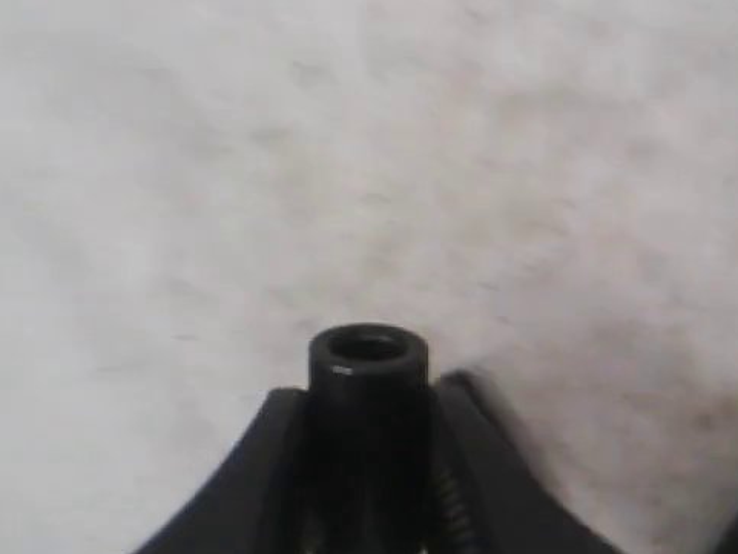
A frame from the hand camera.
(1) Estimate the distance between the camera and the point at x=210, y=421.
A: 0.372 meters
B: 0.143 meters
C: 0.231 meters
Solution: C
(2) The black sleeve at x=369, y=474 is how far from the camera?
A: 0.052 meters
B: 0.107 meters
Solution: B
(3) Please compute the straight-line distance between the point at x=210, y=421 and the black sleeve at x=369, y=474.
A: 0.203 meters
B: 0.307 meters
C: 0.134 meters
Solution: C
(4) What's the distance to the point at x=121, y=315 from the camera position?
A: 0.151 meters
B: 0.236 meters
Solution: B
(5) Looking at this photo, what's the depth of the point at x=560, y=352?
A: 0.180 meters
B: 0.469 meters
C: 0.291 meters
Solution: A
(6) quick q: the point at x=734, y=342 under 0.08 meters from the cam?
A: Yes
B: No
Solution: B
